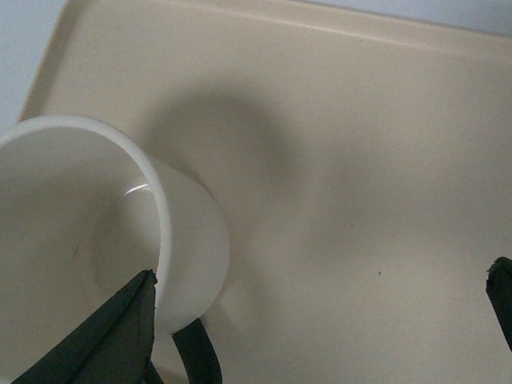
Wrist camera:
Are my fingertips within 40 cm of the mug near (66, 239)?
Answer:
yep
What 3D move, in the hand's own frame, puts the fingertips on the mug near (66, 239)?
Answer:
11.8 cm left, then 6.5 cm down, then 9.5 cm forward
